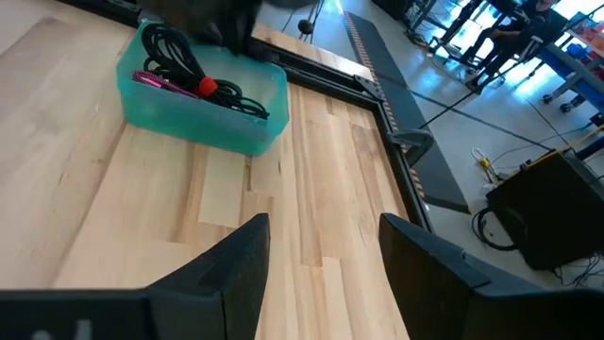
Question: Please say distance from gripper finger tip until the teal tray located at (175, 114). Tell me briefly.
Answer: That's about 11.0 in.

